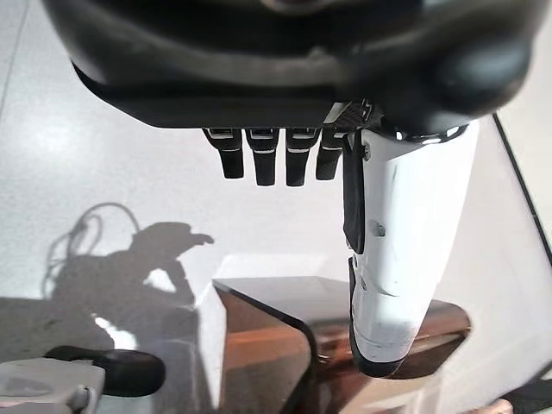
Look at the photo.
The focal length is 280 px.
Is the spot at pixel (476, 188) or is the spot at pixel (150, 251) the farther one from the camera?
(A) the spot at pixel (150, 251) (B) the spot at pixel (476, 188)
B
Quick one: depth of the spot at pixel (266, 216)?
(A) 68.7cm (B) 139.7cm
A
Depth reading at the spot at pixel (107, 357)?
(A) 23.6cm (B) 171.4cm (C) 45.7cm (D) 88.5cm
C
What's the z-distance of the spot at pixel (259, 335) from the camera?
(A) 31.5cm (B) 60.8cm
B
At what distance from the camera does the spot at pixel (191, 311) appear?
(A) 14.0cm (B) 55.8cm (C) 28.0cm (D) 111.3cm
B
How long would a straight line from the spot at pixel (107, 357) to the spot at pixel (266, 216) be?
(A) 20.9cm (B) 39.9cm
B
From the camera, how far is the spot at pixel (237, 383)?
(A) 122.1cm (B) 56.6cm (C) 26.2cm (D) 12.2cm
B
